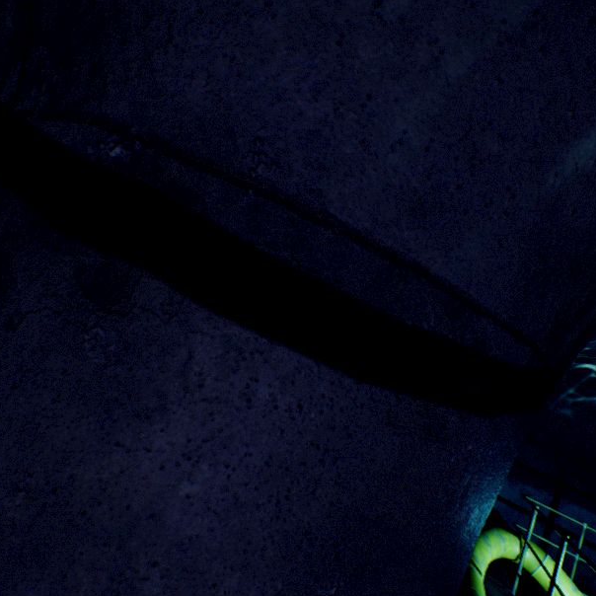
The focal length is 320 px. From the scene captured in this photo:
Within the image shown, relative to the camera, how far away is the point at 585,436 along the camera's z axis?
628cm

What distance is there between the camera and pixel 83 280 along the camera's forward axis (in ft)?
1.77

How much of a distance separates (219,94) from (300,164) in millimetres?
170

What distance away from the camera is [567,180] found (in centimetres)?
60

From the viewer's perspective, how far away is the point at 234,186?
20.6 inches

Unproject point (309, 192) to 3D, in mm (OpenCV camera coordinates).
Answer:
(19, -176, 528)

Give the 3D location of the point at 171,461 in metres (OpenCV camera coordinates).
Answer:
(-0.21, 0.27, 0.53)

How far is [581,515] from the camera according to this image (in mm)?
6152

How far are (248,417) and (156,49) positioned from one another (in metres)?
0.62

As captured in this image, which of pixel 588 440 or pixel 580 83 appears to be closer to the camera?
pixel 580 83

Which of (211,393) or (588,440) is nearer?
(211,393)

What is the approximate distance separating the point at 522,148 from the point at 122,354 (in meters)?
0.77

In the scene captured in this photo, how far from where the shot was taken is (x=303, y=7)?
0.48 m

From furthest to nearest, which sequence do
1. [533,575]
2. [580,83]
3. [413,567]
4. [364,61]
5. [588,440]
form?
[588,440]
[533,575]
[413,567]
[580,83]
[364,61]

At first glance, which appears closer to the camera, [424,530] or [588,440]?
[424,530]

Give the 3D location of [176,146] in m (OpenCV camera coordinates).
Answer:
(-0.20, -0.25, 0.53)

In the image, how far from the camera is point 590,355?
16.7ft

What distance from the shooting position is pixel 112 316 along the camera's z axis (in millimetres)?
536

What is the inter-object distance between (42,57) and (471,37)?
2.51 ft

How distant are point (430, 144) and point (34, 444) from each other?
83 cm

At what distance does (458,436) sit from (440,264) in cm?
39

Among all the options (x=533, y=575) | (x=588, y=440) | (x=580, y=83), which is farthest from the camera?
(x=588, y=440)

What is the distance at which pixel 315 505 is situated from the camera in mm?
579
